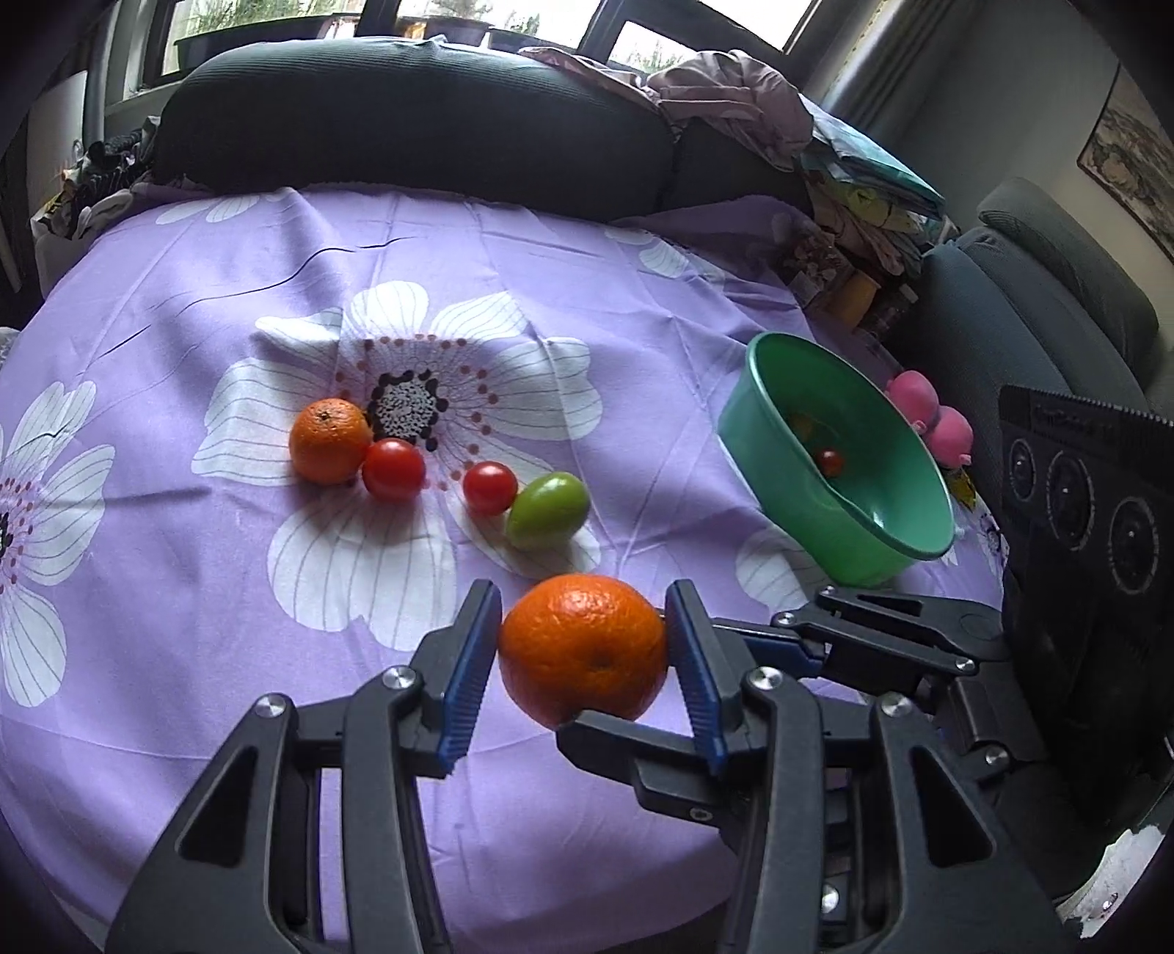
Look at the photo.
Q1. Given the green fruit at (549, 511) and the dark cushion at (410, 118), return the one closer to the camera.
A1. green fruit

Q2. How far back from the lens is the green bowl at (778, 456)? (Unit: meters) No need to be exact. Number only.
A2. 0.23

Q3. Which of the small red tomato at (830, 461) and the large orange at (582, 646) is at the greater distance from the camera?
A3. small red tomato

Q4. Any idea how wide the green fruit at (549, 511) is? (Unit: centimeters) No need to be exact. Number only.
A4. 4

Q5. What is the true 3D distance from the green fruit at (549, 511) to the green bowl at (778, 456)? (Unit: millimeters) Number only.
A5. 126

